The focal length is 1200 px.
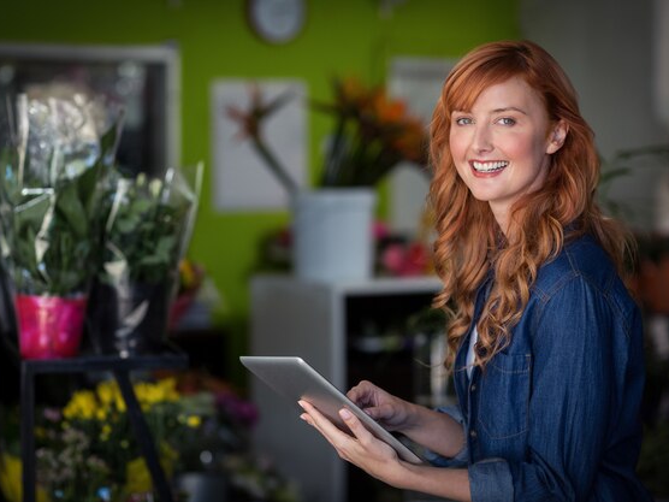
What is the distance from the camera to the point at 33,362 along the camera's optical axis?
188 centimetres

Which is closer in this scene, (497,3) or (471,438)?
(471,438)

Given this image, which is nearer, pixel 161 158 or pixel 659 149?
pixel 659 149

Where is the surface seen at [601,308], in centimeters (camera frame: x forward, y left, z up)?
(149, -33, -7)

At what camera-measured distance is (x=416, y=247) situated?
4483mm

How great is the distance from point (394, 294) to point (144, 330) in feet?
8.19

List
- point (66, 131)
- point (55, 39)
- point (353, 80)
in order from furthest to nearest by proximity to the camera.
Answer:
point (55, 39) > point (353, 80) > point (66, 131)

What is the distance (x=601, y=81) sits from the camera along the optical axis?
6934 millimetres

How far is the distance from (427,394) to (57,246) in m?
2.20

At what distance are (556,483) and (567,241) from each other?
1.01 ft

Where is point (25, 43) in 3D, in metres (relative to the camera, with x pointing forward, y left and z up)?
(5.92, 1.53, 1.02)

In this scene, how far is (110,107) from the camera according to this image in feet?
7.28

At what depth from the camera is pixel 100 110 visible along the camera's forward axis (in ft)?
6.92

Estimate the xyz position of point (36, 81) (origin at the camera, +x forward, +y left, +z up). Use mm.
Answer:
(6058, 1508, 859)

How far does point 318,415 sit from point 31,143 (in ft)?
2.43

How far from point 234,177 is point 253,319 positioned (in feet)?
6.01

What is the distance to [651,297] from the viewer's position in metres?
4.83

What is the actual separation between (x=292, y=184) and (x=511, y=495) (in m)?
2.79

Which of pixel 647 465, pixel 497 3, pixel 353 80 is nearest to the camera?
pixel 647 465

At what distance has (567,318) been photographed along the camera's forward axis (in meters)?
1.47

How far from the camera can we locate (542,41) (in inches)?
281

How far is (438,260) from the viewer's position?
1779 mm
